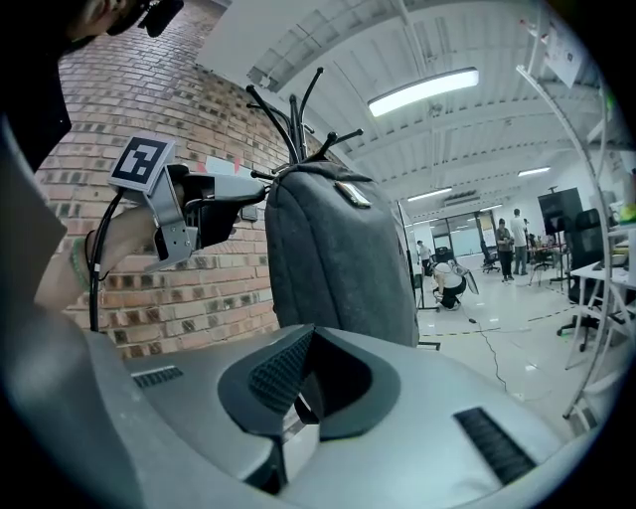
How far is the bag at (338, 259) to the spot at (290, 150), in mm? Digits only. It may not be in the frame, in which case answer "N/A".
342
Could you work out the distance between the spot at (386, 330) and the spot at (311, 233), in mm? Digits only.
154
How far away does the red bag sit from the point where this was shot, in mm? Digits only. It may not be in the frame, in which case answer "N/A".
N/A
What distance separates the spot at (444, 189) from the camera, in mm? Digits only.
3012
